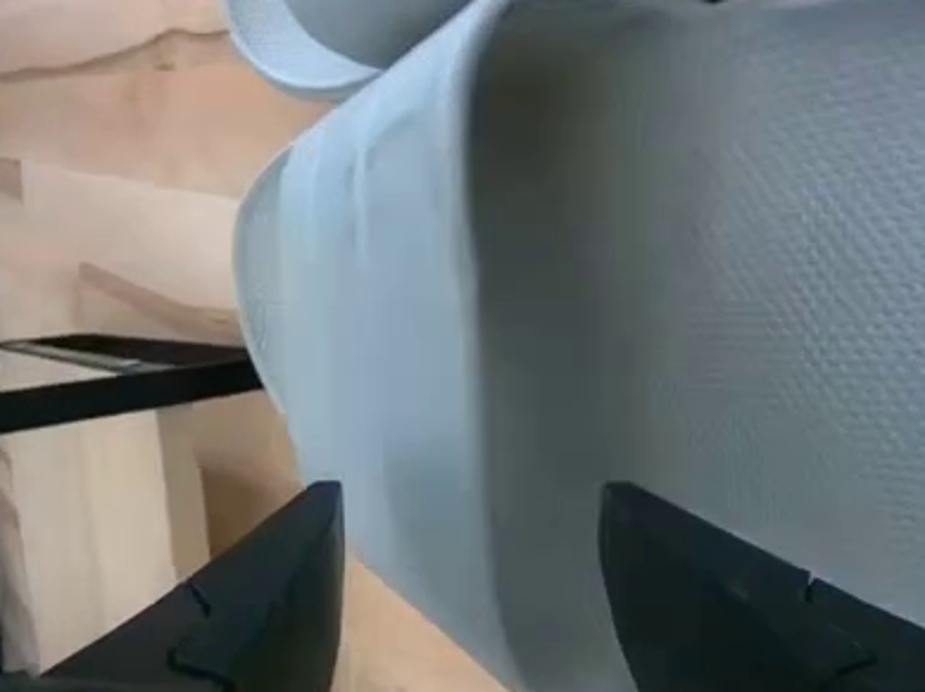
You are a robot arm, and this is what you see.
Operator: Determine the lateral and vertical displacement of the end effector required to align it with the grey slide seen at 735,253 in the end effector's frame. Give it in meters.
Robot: 0.032 to the right; 0.035 up
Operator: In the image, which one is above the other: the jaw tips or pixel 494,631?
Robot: the jaw tips
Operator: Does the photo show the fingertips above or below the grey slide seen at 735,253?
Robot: below
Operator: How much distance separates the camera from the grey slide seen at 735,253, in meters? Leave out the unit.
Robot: 0.104
